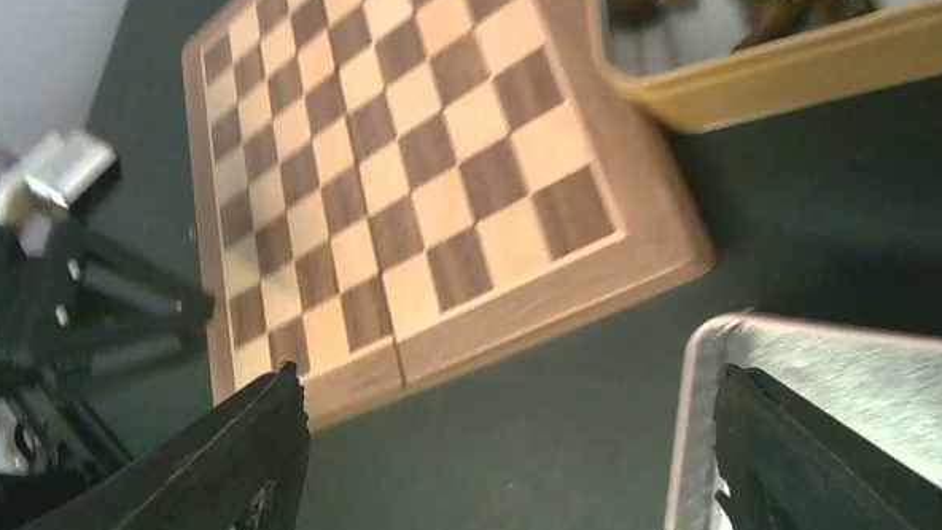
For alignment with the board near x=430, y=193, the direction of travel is left.
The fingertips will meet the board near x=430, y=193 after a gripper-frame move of 36 mm left, 60 mm down and 191 mm forward.
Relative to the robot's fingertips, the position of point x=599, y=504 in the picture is lower.
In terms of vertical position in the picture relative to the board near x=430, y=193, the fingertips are further down.
